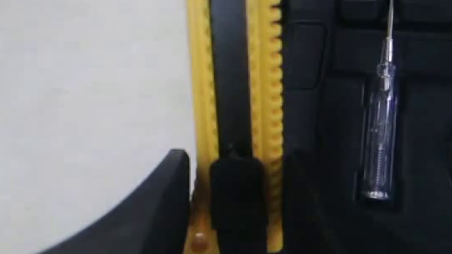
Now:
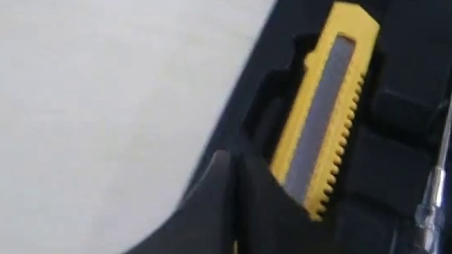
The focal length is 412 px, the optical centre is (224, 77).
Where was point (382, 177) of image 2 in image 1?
[355, 55]
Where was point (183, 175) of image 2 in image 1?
hidden
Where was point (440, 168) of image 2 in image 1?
[389, 38]
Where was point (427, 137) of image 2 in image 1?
[380, 21]
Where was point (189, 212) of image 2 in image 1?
on the gripper
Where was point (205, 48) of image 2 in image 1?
hidden
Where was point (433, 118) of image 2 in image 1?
[380, 7]
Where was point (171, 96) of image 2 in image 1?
hidden
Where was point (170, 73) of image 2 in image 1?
hidden
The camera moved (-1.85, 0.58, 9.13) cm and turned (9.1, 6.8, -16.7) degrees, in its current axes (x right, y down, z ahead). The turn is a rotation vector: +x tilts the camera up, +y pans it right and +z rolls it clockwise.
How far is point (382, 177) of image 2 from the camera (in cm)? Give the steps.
Same point in image 1: (355, 55)
Lens distortion: small
Without the rotation = (355, 55) rotated by (-9.1, -6.8, 16.7) degrees = (296, 150)
Parallax in x = 296 - 382 = -86 px
Pixels from centre = 296 - 224 = 72 px
Depth = (focal length * move right - pixels from centre * move ahead) / parallax = (412 * (-1.85) - 72 * 9.13) / (-86) = (-762.2 - 657.36) / (-86) = -1419.56 / (-86) = 16.5 cm
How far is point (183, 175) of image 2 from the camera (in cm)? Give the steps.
Same point in image 1: hidden, so can't triangulate
Depth ≈ 18.5 cm
